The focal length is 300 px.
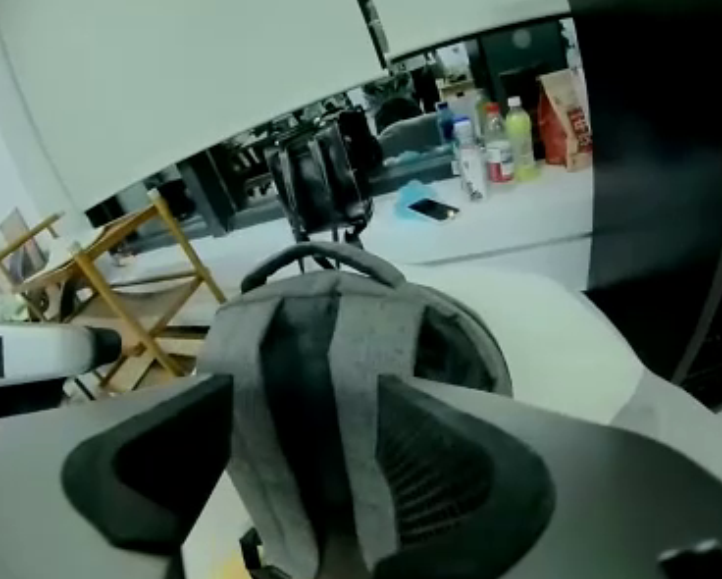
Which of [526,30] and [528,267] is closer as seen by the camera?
[528,267]

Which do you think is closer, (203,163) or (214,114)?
(214,114)

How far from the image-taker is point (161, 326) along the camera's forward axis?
1.875 feet

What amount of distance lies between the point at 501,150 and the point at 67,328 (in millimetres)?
817

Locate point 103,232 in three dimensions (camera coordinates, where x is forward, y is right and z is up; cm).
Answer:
(63.3, -71.8, 13.2)

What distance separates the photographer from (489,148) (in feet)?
2.152

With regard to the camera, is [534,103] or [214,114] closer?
[214,114]

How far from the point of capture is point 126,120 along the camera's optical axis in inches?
30.94

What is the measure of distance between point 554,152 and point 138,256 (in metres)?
1.749

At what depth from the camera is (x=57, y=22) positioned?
0.496 m

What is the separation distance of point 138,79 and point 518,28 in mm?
1201

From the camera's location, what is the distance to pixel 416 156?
108.6cm

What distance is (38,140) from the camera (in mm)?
857

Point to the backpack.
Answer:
[350,342]

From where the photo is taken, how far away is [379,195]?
0.948 m

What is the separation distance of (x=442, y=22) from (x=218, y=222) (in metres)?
1.036

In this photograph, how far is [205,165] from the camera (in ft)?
3.217

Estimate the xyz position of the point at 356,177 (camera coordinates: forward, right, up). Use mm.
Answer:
(757, -7, 296)
